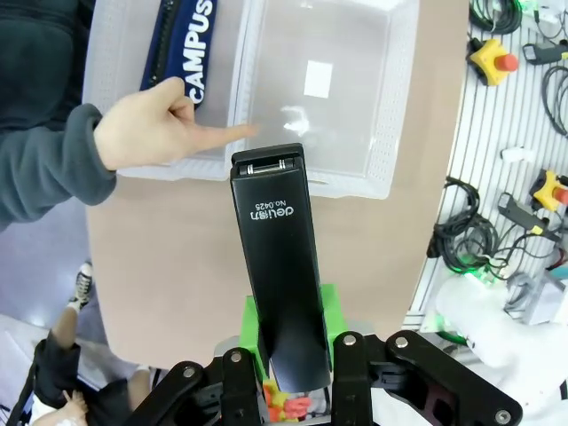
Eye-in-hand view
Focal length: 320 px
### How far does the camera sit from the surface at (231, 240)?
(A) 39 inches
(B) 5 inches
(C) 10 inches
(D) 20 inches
(D) 20 inches

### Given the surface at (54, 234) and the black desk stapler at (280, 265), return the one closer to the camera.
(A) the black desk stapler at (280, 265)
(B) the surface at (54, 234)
(A) the black desk stapler at (280, 265)

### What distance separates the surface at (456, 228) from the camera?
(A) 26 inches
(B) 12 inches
(A) 26 inches

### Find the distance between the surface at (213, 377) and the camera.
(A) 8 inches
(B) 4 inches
(B) 4 inches

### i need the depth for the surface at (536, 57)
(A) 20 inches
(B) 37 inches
(A) 20 inches

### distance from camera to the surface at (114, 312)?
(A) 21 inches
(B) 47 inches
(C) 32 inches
(A) 21 inches

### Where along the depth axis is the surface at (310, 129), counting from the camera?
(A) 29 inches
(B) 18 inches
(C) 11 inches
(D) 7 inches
(B) 18 inches

